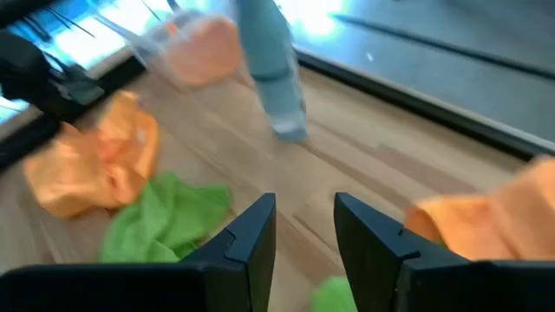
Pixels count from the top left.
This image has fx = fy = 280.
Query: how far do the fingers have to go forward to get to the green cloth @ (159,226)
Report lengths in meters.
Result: Around 0.201 m to go.
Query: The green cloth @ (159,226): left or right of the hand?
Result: The green cloth @ (159,226)? left.
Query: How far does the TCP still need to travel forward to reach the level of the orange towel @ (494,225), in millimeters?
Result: I'd say 139 mm.
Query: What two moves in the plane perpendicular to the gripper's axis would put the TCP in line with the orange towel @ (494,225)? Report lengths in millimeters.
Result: Go 199 mm to the right and 105 mm down.
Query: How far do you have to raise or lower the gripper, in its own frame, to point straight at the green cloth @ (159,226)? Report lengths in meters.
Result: The TCP, moving up or down in the tool frame to center on the green cloth @ (159,226), needs to go 0.149 m down.
